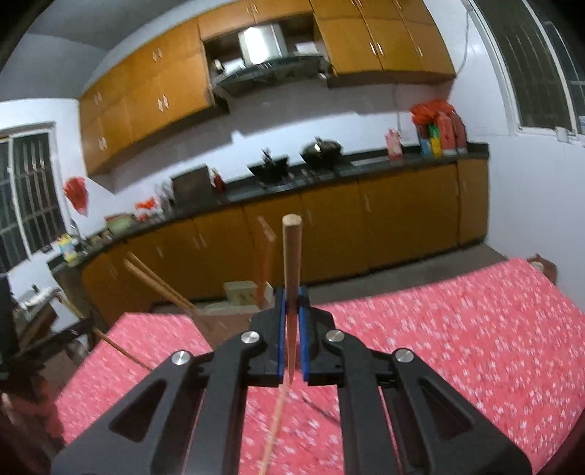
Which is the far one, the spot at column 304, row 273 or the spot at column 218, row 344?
The spot at column 304, row 273 is the farther one.

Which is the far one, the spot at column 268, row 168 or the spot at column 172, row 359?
The spot at column 268, row 168 is the farther one.

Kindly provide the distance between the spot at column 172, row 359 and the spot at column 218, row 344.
1.0 ft or so.

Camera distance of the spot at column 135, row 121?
It's roughly 4.5 ft from the lens.

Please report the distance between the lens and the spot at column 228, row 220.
The depth is 4.8 ft.

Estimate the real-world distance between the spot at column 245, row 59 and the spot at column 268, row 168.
About 3.0 ft apart.

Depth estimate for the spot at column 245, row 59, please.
Close to 4.2 ft.

